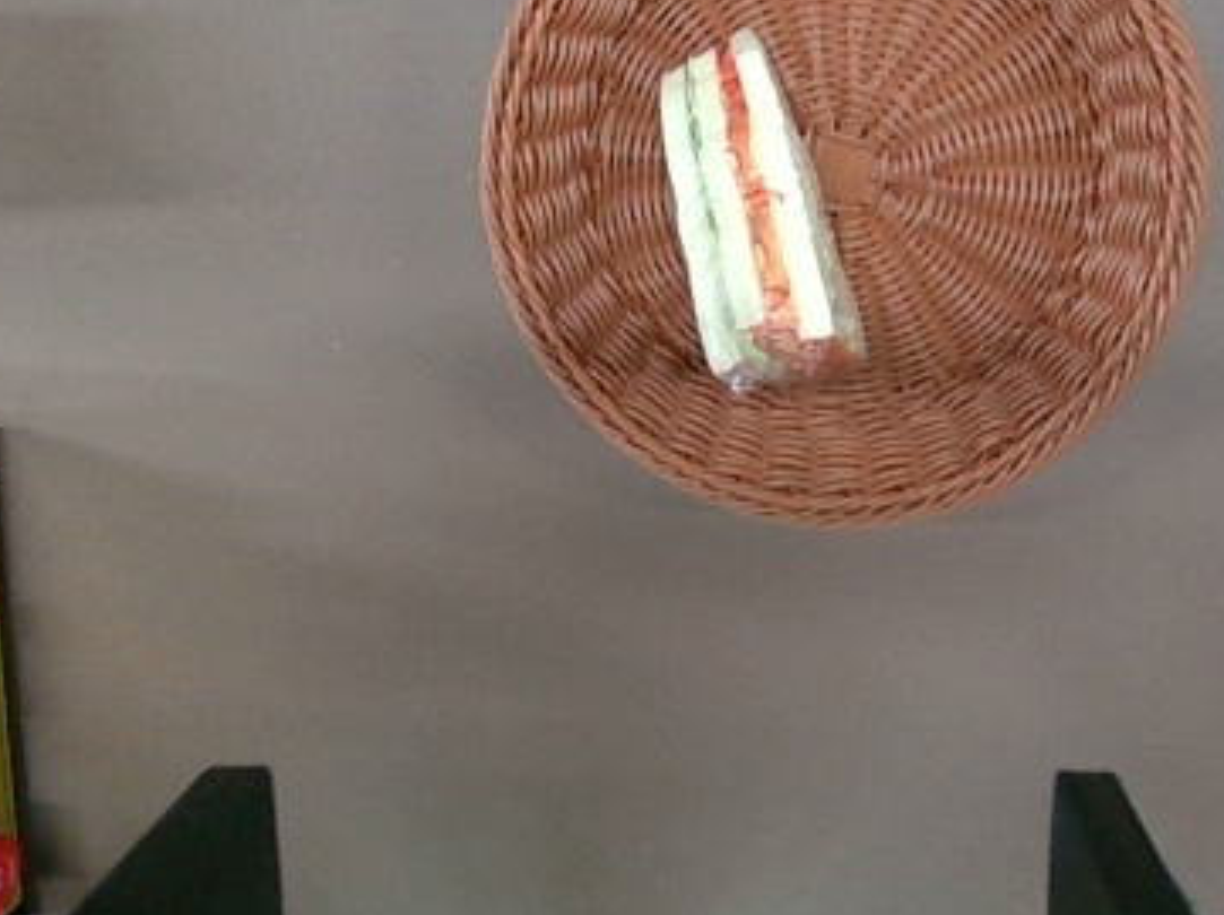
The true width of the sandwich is 5.6 centimetres.
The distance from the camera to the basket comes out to 55.3 centimetres.
